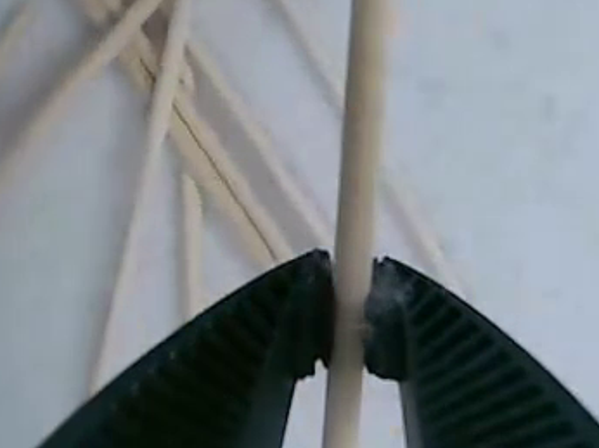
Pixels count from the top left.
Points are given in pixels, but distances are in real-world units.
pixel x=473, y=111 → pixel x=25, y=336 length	15 centimeters
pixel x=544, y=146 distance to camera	25 centimeters
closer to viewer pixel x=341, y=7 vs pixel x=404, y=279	pixel x=404, y=279
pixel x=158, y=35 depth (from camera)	24 centimeters
